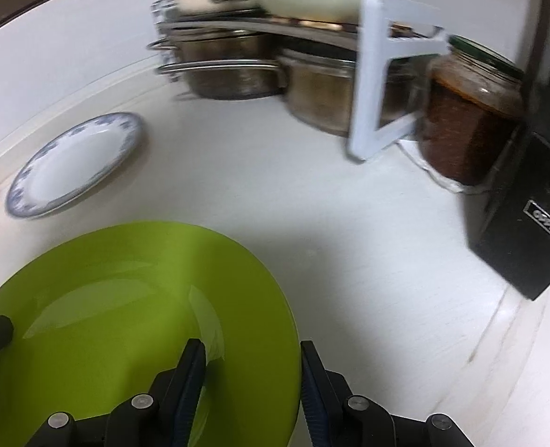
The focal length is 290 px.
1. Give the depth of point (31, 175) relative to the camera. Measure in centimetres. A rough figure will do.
roughly 30 centimetres
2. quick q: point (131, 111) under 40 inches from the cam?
yes
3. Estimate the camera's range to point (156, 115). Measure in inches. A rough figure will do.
roughly 14 inches
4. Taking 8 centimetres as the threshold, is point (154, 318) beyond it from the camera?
yes
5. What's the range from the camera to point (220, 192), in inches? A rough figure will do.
roughly 10 inches
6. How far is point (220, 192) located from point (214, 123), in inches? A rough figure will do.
roughly 5 inches
